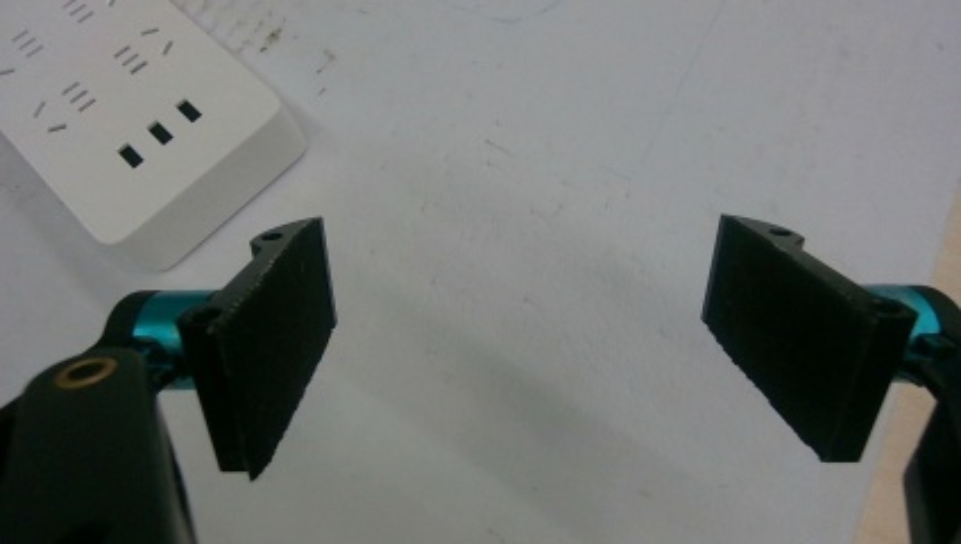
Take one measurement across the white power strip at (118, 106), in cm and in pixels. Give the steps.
Actual size: about 8.5 cm
Endpoints: (39, 178), (203, 32)
Apparent size = sqrt((203 - 39)^2 + (178 - 32)^2) = 220 px
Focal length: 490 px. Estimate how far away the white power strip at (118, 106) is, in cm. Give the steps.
Depth = focal length * actual size / apparent size = 490 * 8.5 / 220 = 18.9 cm
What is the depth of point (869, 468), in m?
0.162
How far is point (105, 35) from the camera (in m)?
0.208
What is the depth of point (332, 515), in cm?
16.9
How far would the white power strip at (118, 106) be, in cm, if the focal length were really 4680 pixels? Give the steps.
Depth = focal length * actual size / apparent size = 4680 * 8.5 / 220 = 180.8 cm
